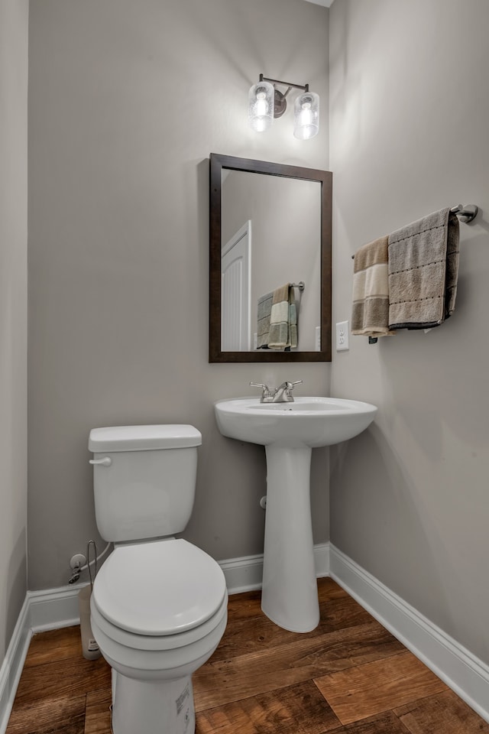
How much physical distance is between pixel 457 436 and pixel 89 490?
135 centimetres

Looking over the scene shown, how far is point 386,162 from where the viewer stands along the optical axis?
1619 millimetres

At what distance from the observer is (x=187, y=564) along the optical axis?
3.99ft

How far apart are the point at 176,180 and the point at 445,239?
1.10 m

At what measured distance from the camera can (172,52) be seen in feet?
5.77

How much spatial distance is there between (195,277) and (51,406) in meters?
0.77

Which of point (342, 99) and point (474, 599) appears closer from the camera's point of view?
point (474, 599)

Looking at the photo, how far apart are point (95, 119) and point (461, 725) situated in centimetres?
235

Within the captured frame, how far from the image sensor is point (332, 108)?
1.99m

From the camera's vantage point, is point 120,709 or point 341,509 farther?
point 341,509

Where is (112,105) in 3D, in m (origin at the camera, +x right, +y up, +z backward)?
(-0.53, 1.04, -1.68)

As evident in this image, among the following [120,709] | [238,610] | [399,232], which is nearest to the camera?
[120,709]

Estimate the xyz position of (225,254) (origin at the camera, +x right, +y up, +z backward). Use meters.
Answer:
(-0.08, 0.48, -1.81)

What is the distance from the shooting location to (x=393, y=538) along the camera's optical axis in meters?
1.58

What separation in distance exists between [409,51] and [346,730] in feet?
7.11

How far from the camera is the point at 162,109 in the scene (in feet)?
5.73

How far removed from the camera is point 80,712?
1.21 metres

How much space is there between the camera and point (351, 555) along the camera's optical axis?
6.07 ft

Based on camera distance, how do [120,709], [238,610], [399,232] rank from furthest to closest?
[238,610] → [399,232] → [120,709]

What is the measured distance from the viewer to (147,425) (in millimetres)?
1702

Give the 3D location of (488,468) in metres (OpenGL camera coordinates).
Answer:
(0.69, -0.29, -1.20)

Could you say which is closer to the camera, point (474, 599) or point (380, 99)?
point (474, 599)

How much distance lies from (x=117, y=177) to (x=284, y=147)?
77 cm
